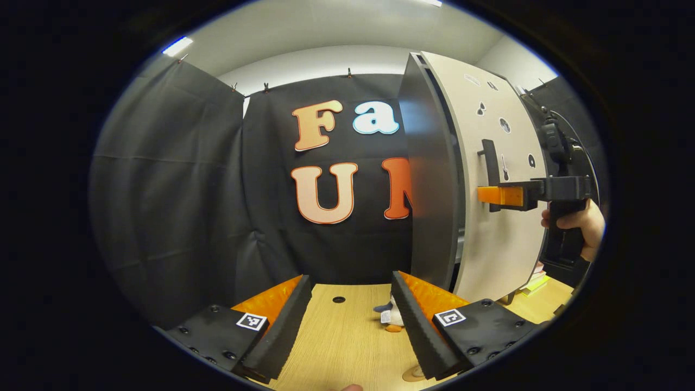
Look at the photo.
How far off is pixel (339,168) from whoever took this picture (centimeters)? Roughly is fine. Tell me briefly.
Approximately 83 cm.
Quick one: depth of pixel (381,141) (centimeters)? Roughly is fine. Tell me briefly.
About 83 cm from the camera.
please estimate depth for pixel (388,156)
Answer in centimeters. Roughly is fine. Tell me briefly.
About 82 cm from the camera.
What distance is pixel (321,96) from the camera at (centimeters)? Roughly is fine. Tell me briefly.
85 cm or so.
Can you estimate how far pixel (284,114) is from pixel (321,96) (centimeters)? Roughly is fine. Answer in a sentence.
The distance is about 24 cm.
